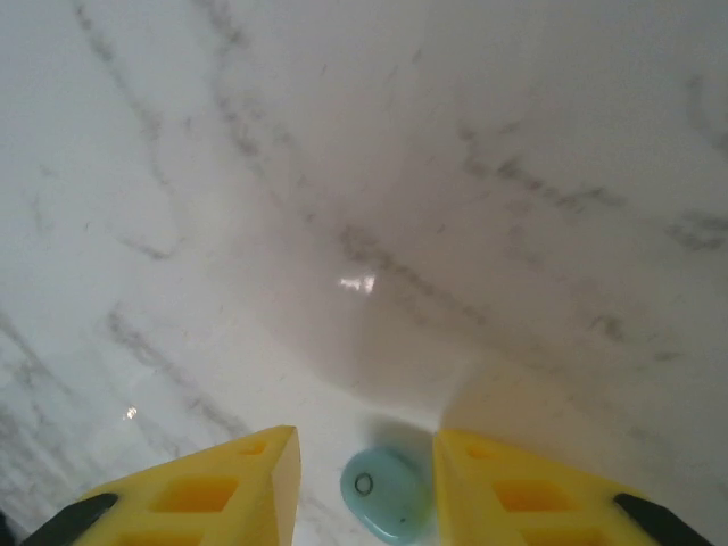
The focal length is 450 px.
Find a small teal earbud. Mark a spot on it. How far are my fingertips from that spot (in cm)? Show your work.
Where the fingertips would meet: at (370, 441), depth ≈ 9.4 cm
Small teal earbud: at (385, 491), depth ≈ 8.8 cm
Forward = object depth − fingertip depth = 8.8 − 9.4 = -0.6 cm
Right of the fingertips ≈ 0.3 cm
Down from the fingertips ≈ 0.8 cm
Straight-line distance = √(forward² + right² + down²) = √((-0.6)² + 0.3² + 0.8²) = 1.0 cm
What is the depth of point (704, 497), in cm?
6.9
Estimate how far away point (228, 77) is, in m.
0.08
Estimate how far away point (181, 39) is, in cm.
8.1
